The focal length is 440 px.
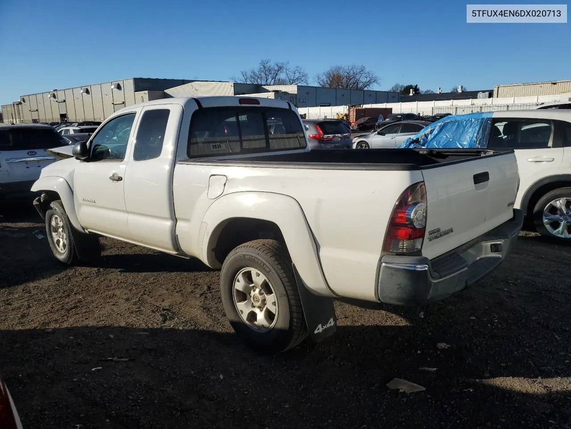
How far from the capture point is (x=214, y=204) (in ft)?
11.3

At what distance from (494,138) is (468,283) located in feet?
14.7

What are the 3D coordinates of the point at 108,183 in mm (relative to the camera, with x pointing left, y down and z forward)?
(1833, -317, 4539)

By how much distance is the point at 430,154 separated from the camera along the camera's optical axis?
14.8 feet

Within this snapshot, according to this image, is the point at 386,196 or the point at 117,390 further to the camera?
the point at 117,390

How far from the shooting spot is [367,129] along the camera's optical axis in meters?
41.1

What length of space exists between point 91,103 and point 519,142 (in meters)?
68.8

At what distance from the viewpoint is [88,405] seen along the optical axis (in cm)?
282

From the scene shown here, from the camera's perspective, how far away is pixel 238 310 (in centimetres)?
354

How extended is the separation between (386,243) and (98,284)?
3.71m

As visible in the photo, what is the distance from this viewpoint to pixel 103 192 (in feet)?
15.2

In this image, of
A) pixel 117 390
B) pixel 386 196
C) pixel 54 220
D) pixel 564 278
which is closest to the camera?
pixel 386 196

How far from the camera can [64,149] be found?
5.48m

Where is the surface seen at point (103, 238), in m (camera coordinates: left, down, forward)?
(2.91, 0.38, 7.00)

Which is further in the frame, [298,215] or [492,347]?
[492,347]

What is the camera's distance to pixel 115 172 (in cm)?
443

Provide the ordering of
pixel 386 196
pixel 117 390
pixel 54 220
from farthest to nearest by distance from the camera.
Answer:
pixel 54 220 → pixel 117 390 → pixel 386 196

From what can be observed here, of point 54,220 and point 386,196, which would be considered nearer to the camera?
point 386,196

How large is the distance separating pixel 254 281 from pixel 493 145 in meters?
4.92

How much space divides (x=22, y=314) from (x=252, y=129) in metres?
2.90

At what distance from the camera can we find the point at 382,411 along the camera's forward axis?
2748mm

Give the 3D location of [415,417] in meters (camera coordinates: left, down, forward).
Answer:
(-0.79, 1.24, 2.69)

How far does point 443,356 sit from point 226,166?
7.27 feet
